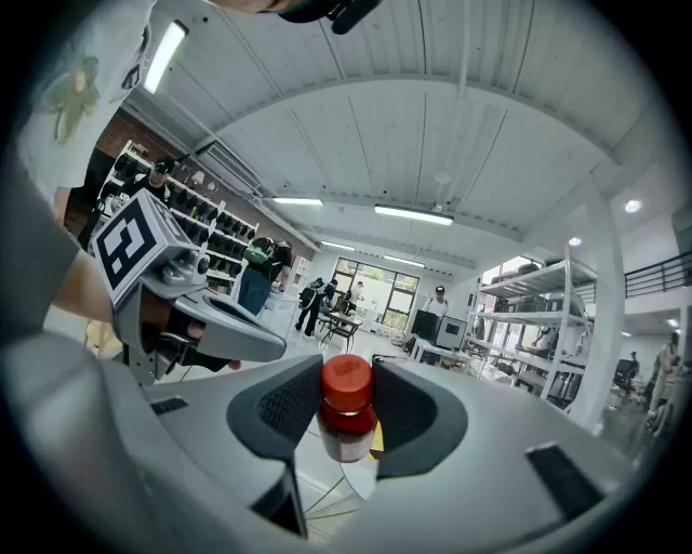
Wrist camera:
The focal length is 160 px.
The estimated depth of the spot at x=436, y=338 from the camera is 7.2 feet.
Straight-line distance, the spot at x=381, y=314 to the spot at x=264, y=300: 13.1 feet.
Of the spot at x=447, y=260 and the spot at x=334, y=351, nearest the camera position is the spot at x=334, y=351.
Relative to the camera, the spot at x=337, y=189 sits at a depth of 9.7 feet.
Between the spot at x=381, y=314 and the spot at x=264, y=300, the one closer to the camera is the spot at x=264, y=300.
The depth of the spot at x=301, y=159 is 7.6 feet.
